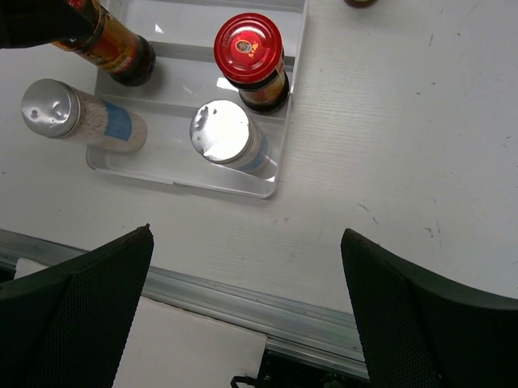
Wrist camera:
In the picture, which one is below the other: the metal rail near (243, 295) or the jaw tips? the metal rail near (243, 295)
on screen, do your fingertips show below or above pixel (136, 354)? above
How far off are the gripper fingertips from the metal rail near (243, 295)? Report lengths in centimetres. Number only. 32.2
